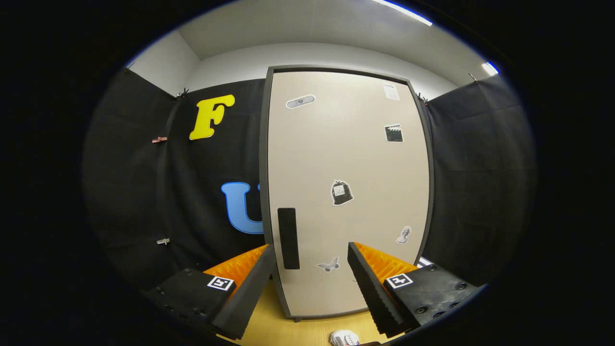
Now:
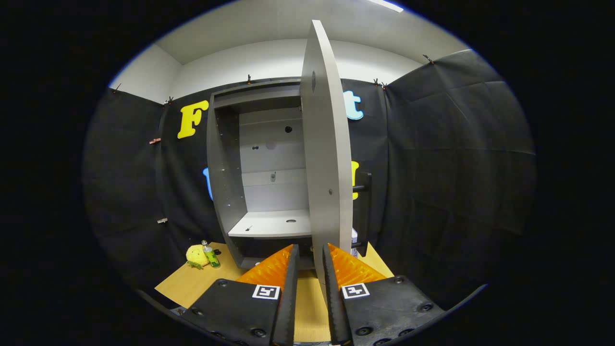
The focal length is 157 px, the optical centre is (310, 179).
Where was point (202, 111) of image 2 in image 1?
[226, 108]
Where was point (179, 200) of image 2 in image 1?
[188, 213]
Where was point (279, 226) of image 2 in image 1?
hidden
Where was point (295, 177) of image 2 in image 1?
hidden
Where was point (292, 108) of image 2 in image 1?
hidden
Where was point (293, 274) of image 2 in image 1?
on the gripper
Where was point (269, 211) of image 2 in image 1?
hidden
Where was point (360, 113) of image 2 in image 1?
hidden
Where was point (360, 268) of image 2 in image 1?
on the gripper
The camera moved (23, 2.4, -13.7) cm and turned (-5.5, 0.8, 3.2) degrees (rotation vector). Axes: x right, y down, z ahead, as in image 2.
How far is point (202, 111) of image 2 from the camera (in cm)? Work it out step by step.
Match in image 1: (226, 108)
Lens distortion: too large to triangulate
Depth ≈ 80.6 cm
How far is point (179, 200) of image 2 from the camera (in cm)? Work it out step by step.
Match in image 1: (188, 213)
Lens distortion: too large to triangulate
Depth ≈ 78.6 cm
